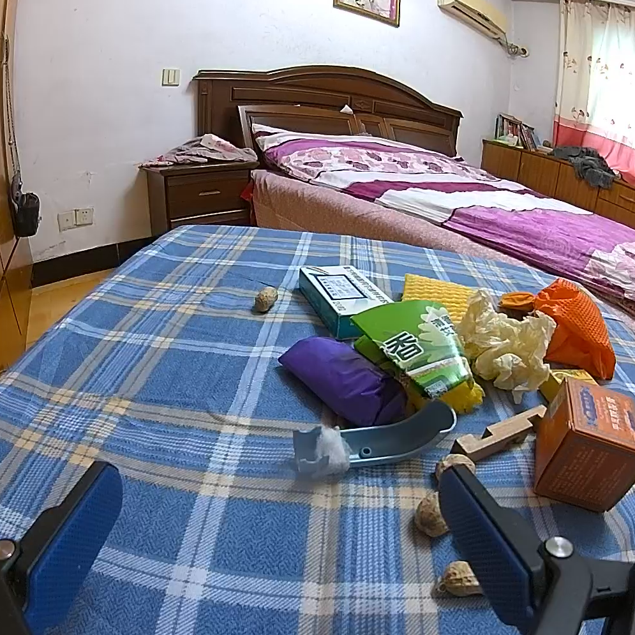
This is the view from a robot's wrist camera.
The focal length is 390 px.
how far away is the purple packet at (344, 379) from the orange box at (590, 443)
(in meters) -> 0.124 meters.
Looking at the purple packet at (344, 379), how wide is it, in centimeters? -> 3.1 centimeters.
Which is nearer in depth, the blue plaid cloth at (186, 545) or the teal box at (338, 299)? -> The blue plaid cloth.
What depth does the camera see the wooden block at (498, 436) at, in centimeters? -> 17.5 centimeters.
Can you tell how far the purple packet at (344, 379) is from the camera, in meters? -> 0.193 meters.
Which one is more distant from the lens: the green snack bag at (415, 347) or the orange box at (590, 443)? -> The green snack bag.
